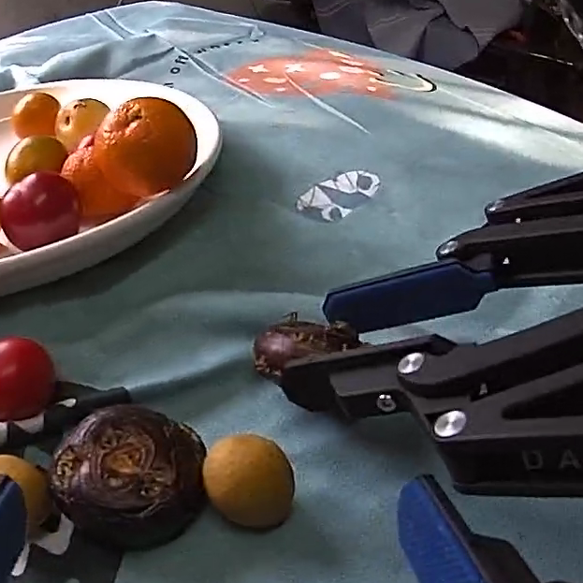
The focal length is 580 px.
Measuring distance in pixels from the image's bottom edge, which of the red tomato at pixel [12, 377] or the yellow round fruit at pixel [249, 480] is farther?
the red tomato

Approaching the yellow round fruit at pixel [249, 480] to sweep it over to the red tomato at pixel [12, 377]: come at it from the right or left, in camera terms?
right

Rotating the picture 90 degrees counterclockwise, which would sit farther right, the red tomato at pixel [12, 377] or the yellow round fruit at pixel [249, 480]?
the yellow round fruit

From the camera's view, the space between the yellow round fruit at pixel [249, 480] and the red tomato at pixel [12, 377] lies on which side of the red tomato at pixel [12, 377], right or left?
right

